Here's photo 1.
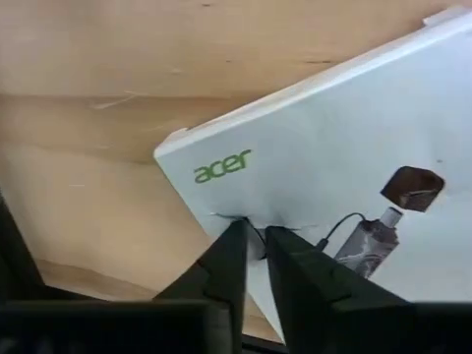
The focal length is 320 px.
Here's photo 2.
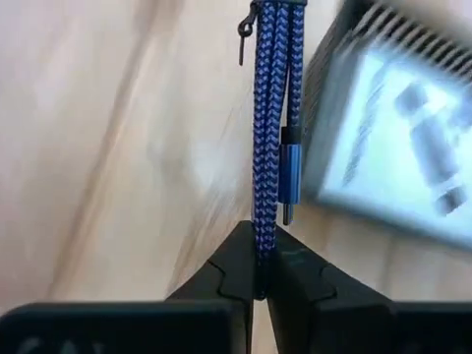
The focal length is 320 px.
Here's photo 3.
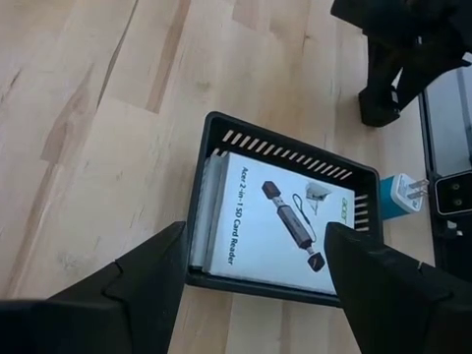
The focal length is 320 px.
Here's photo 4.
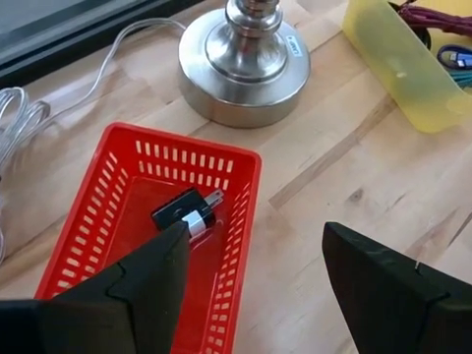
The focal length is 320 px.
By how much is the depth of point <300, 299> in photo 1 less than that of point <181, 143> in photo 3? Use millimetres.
178

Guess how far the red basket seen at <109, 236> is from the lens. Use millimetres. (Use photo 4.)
228

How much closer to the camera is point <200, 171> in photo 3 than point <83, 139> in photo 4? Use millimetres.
72

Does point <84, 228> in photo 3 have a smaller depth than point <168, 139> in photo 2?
no

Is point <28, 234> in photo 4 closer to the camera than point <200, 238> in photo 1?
no

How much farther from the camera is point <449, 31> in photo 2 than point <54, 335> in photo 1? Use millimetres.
128

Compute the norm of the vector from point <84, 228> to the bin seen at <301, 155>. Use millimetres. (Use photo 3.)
161

